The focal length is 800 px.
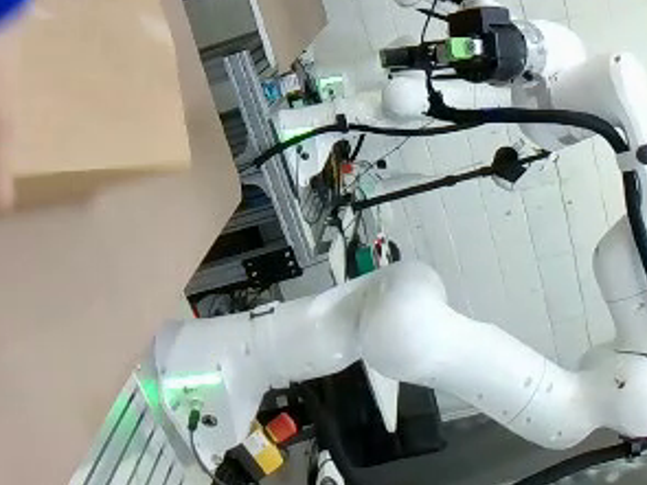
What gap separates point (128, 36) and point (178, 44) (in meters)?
0.42

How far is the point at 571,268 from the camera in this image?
3453 mm

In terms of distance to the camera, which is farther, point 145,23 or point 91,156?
point 145,23

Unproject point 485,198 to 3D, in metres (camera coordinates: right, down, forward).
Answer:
(0.691, -0.192, 3.364)

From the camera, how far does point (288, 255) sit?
2100 mm

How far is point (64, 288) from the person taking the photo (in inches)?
24.50

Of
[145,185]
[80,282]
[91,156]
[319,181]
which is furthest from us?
[319,181]

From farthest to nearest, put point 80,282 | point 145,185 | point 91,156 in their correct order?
point 145,185 > point 80,282 > point 91,156

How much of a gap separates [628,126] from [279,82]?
1.25m

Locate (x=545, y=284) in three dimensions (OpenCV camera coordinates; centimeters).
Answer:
(99.5, 18.4, 349.0)

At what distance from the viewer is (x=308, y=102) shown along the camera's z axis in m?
2.19

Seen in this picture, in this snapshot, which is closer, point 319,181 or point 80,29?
point 80,29

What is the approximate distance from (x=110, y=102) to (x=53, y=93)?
79mm

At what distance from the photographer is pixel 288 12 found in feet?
6.91

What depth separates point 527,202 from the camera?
3.35 metres

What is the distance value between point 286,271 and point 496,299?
1.70 m

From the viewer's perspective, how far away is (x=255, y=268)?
7.004 ft

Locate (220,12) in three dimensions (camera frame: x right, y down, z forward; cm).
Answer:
(-37.5, -81.2, 273.3)

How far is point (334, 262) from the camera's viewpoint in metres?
2.10

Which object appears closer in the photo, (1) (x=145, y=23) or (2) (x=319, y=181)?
(1) (x=145, y=23)

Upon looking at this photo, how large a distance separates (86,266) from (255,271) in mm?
1470

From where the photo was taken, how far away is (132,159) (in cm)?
57.1

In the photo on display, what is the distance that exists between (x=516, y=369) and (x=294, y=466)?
49.4cm
